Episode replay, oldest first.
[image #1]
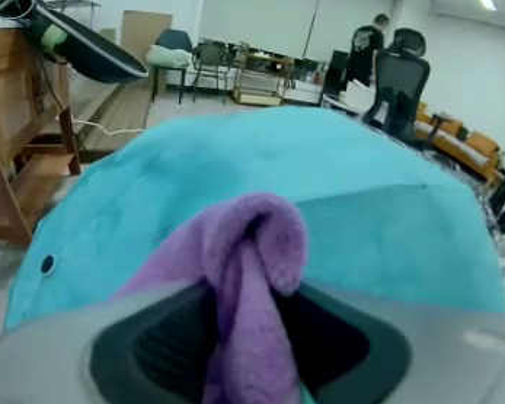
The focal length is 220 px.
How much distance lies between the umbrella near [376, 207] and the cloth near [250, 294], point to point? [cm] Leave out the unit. 15.4
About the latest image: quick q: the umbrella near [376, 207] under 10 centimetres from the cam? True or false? false
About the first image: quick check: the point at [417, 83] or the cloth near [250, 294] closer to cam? cloth near [250, 294]
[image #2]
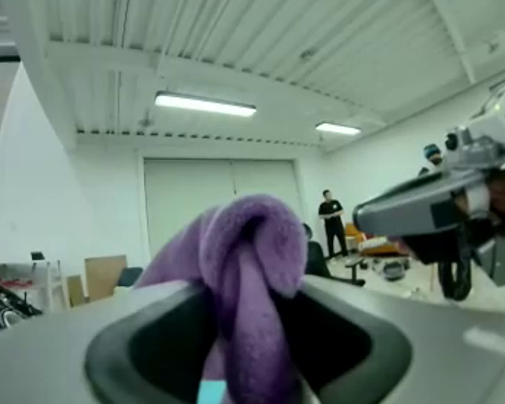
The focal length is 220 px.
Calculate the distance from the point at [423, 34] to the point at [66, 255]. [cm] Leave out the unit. 545.3
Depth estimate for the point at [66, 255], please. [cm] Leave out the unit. 255.4
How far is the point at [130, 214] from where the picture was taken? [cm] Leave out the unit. 316.6
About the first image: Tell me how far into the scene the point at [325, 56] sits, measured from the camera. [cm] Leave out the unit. 316.0
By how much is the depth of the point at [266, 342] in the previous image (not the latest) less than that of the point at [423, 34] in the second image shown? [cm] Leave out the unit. 165.9
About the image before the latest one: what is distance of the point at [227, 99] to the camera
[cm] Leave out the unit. 274.7
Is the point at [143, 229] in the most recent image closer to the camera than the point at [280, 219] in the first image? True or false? false
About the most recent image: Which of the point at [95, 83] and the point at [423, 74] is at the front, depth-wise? point at [95, 83]
